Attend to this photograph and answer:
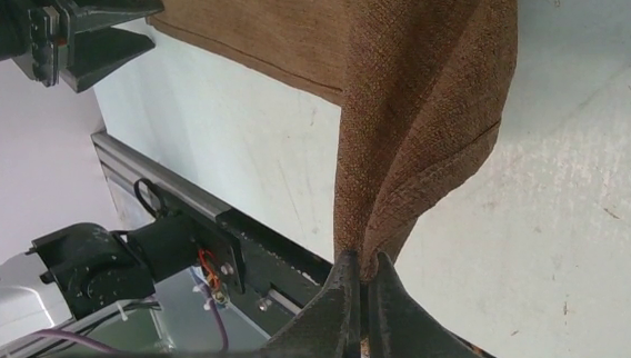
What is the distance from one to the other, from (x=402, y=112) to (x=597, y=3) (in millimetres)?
83

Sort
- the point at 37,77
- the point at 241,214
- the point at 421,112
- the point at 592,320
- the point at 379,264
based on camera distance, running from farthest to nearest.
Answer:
the point at 241,214 > the point at 37,77 > the point at 592,320 > the point at 421,112 > the point at 379,264

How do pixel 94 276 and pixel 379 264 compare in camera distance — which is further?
pixel 94 276

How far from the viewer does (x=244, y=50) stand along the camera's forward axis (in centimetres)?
35.4

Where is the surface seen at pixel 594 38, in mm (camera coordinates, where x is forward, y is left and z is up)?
(167, -103, 52)

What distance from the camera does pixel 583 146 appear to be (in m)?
0.18

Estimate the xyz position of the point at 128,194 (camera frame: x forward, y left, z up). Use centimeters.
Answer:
(72.6, 26.8, -2.3)

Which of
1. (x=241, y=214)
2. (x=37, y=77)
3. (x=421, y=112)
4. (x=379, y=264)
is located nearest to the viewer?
(x=379, y=264)

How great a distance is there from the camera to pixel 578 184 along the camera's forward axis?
190 mm

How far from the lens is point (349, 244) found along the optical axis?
0.14 metres

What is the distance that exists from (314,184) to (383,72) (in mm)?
196

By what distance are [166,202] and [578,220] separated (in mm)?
481

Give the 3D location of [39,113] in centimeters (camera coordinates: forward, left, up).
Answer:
(72.4, 38.5, 9.0)

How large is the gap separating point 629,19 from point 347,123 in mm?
105

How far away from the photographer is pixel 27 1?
14.28 inches

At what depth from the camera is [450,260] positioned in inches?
10.47

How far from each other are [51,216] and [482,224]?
0.72 m

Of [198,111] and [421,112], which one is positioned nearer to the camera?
[421,112]

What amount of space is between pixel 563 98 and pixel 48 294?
452 mm

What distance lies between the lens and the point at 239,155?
1.377 ft

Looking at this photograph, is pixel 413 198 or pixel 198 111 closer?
pixel 413 198

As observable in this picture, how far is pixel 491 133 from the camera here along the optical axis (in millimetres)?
166

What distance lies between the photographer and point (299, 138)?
0.34 m
